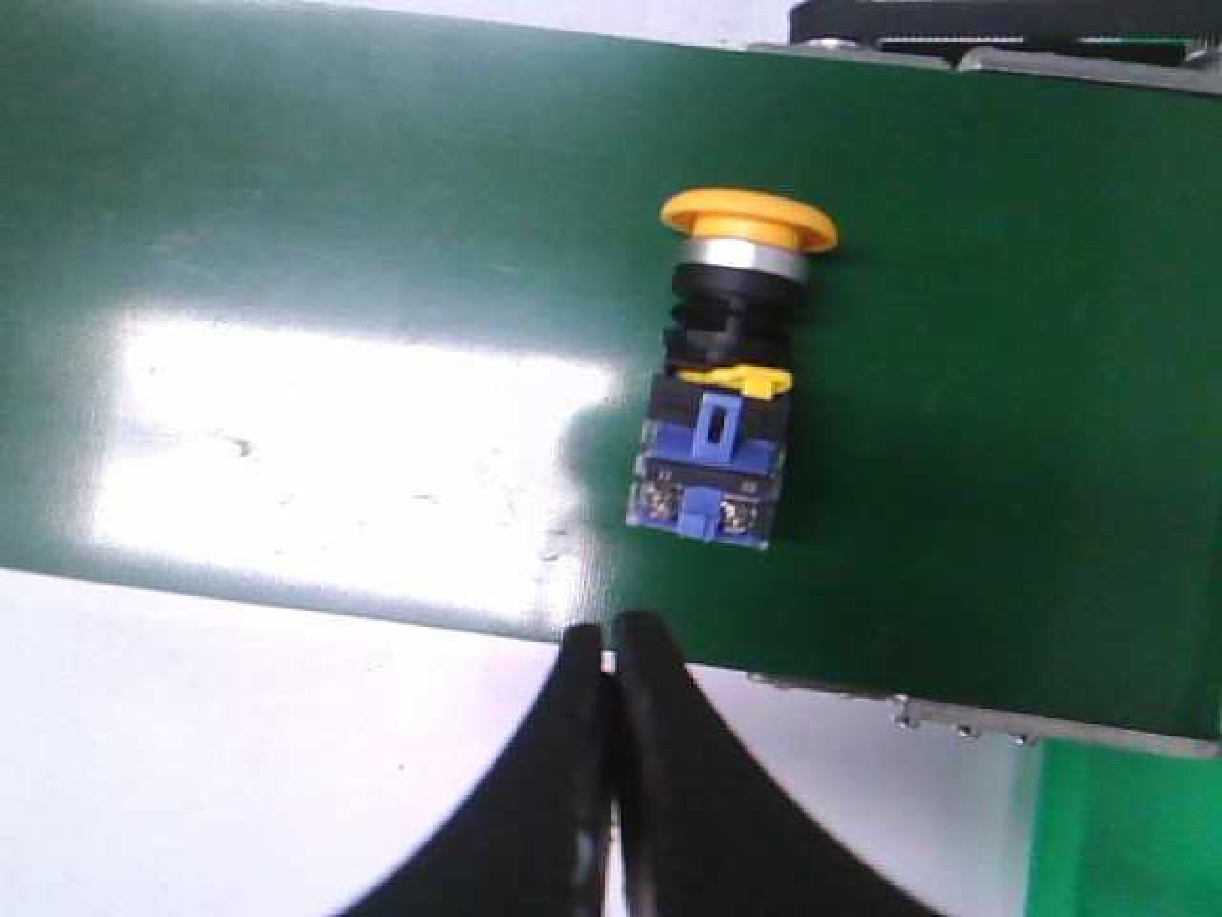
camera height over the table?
10.6 inches
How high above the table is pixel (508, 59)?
2.2 inches
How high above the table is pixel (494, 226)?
2.2 inches
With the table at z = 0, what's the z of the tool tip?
5.9 inches
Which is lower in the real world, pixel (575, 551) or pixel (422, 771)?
pixel (422, 771)
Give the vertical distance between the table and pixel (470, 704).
0.0 inches
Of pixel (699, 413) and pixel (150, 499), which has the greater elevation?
pixel (699, 413)
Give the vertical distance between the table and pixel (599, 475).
2.2 inches
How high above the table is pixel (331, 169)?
2.2 inches
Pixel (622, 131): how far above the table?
2.2 inches
